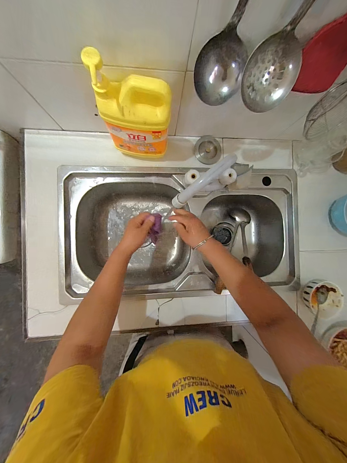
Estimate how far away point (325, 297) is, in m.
0.499
